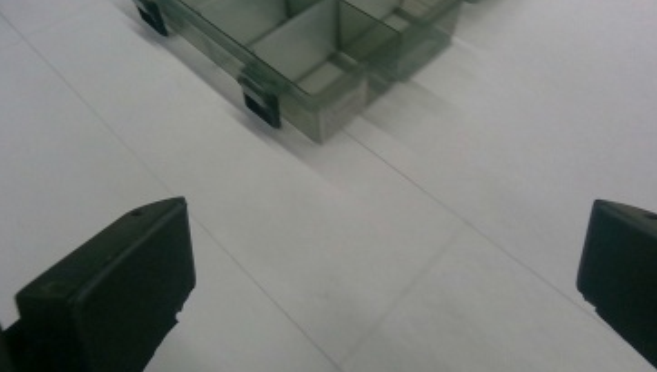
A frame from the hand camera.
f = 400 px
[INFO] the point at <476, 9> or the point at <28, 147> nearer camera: The point at <28, 147>.
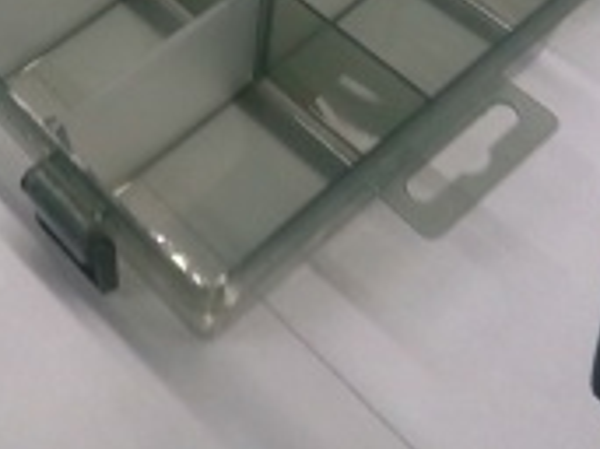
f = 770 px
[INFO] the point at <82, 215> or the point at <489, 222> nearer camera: The point at <82, 215>.
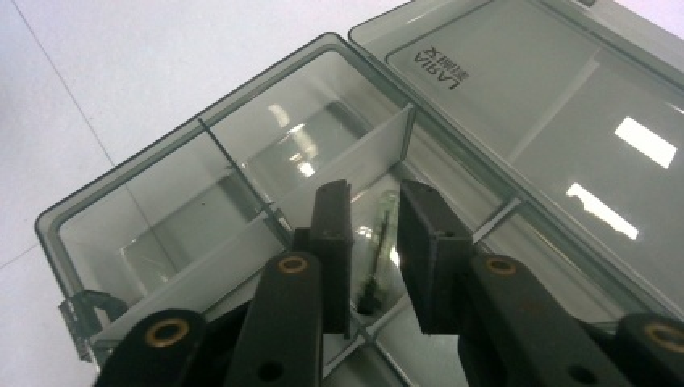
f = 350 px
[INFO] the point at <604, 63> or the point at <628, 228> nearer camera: The point at <628, 228>.
